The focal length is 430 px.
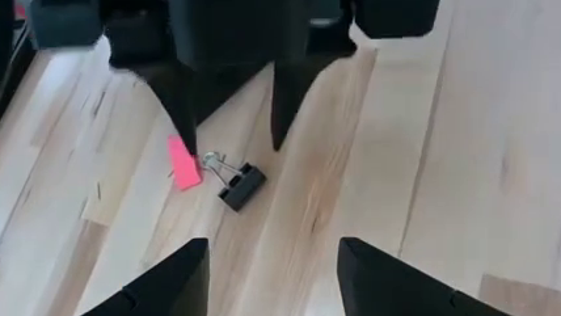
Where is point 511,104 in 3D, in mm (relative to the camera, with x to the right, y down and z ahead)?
(138, -32, 271)

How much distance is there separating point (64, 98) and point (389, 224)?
352 millimetres

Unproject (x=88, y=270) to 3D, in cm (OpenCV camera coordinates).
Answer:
(-15.4, 9.0, 32.2)

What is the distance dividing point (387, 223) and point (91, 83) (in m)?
0.329

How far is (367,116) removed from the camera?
0.300 meters

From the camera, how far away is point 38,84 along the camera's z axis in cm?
45.9

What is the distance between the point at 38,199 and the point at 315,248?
0.273 metres

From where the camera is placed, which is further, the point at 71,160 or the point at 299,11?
the point at 71,160

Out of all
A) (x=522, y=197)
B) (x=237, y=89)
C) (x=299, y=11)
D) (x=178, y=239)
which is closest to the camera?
(x=299, y=11)

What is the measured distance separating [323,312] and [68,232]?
231mm

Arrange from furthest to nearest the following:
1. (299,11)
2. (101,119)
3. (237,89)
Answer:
1. (101,119)
2. (237,89)
3. (299,11)

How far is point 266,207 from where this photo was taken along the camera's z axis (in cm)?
29.5

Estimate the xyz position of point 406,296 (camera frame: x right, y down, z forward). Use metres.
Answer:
(0.021, 0.024, 0.073)

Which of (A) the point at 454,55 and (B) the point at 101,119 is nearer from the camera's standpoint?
(A) the point at 454,55

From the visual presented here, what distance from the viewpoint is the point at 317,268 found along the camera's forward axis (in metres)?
0.264

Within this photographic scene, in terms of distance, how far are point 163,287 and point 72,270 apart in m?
0.302

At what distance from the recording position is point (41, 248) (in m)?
0.349

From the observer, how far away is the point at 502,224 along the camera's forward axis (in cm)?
24.2

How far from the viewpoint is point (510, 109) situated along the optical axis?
270mm

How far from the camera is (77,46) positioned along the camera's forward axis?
0.184m

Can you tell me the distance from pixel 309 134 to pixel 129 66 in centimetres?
14.8

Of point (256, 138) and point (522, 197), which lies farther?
point (256, 138)

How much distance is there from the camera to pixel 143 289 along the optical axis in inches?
2.84
